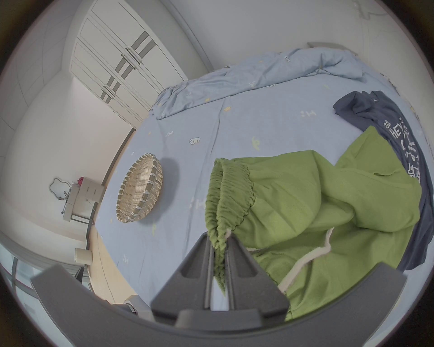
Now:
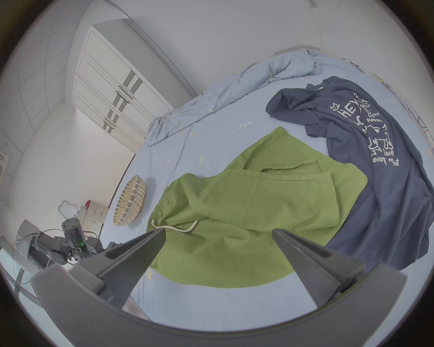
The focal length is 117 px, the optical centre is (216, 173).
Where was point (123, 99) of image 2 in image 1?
[128, 64]
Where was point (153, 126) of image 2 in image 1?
[163, 96]
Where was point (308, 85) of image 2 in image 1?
[364, 92]
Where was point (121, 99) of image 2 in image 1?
[125, 64]
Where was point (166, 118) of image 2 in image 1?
[181, 88]
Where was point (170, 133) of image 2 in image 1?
[191, 105]
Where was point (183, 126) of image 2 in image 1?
[210, 99]
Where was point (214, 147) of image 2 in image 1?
[272, 131]
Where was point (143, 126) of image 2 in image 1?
[147, 97]
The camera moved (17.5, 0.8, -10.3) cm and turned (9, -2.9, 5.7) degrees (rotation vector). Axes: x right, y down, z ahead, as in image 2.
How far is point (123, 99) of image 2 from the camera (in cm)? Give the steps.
Same point in image 1: (128, 64)
Lens distortion: too large to triangulate
Estimated depth ~ 104.7 cm
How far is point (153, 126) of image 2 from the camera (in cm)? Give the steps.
Same point in image 1: (163, 96)
Lens distortion: too large to triangulate
Estimated depth ~ 103.0 cm
